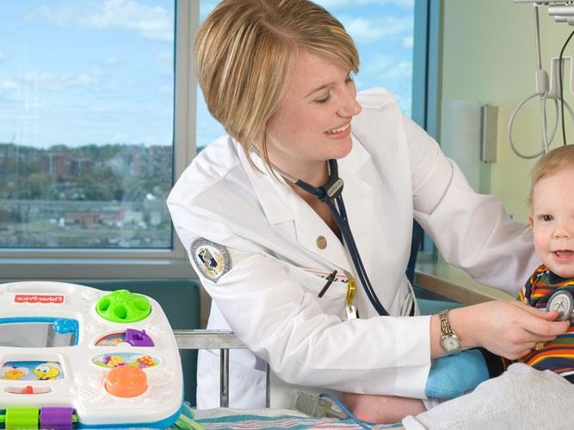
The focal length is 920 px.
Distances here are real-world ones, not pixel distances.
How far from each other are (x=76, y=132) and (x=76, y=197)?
0.95 ft

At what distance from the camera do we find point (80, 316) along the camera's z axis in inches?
46.3

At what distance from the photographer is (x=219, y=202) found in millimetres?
1508

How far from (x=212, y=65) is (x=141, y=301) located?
459 millimetres

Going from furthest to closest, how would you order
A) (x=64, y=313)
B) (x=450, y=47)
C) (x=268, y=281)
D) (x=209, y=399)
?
(x=450, y=47)
(x=209, y=399)
(x=268, y=281)
(x=64, y=313)

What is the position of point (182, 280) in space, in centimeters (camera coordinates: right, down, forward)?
(-41, 26, 360)

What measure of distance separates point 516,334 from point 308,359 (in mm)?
306

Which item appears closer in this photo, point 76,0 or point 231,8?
point 231,8

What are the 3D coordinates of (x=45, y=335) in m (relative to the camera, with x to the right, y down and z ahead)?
(-0.32, 0.16, 1.23)

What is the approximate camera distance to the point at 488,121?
3388 millimetres

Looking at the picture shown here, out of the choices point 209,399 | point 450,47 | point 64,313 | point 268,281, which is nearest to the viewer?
point 64,313

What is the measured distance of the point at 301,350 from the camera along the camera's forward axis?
4.38ft

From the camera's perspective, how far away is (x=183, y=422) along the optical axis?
106 centimetres

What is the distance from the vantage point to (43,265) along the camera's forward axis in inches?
151

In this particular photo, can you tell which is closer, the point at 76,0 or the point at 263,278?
the point at 263,278

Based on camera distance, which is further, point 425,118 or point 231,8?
point 425,118

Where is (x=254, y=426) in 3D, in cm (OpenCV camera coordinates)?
(-4, 28, 122)

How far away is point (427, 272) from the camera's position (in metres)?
3.52

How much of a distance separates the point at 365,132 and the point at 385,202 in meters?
0.14

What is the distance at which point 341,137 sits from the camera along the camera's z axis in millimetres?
1471

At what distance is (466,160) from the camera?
3.63m

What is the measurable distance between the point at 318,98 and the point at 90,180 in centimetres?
281

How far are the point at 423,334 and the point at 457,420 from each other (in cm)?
23
